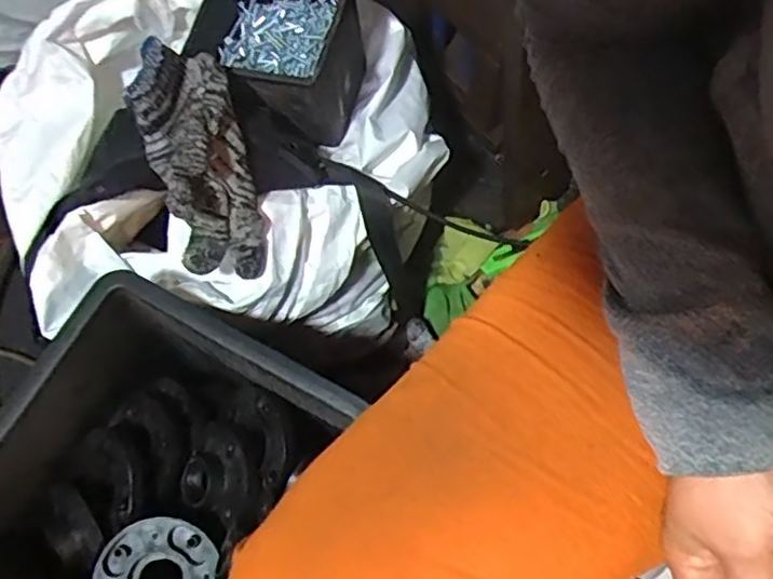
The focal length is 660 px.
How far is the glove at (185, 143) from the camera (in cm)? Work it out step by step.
Edge pixels: (149, 36), (215, 269)
Real size ≈ 19.4 cm
Size in the image = sqrt((215 - 149)^2 + (269 - 36)^2) = 242 px
Depth = focal length * real size / size in the image = 660 * 19.4 / 242 = 52.9 cm
